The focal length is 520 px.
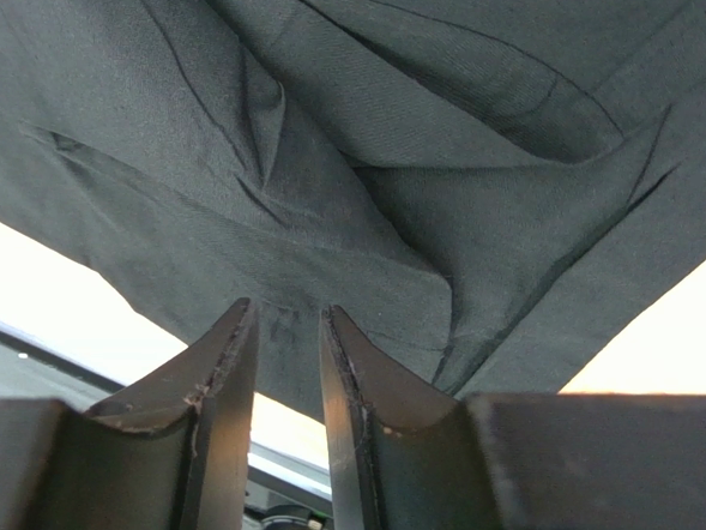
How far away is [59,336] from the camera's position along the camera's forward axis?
328mm

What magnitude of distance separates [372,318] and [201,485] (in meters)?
0.182

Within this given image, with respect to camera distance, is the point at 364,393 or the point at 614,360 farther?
the point at 614,360

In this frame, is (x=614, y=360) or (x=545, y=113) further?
(x=614, y=360)

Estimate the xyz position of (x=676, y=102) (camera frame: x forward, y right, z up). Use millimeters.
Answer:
(181, 105, 53)

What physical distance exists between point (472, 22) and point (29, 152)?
227mm

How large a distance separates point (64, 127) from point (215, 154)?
0.091m

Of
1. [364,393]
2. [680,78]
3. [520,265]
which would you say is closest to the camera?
[364,393]

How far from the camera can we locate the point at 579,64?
18.4 centimetres

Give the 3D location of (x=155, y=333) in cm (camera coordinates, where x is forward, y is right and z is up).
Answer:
(30.3, -12.1, -4.2)

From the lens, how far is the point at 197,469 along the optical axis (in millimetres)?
59

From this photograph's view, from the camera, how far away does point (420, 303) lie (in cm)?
23.0

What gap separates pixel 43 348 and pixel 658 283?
360 millimetres

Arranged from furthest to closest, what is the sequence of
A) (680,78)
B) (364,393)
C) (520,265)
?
(520,265) > (680,78) > (364,393)

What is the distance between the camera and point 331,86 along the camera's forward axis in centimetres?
20.3

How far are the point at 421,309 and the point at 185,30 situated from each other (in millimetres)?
149

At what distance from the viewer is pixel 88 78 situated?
202mm

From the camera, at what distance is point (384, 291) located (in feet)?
0.764

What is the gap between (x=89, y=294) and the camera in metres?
0.300

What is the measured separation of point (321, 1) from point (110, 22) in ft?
0.265

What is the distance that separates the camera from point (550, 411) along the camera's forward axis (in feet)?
0.118

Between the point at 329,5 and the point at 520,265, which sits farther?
the point at 520,265

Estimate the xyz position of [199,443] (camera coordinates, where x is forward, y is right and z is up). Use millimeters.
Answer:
(60, -18, -21)
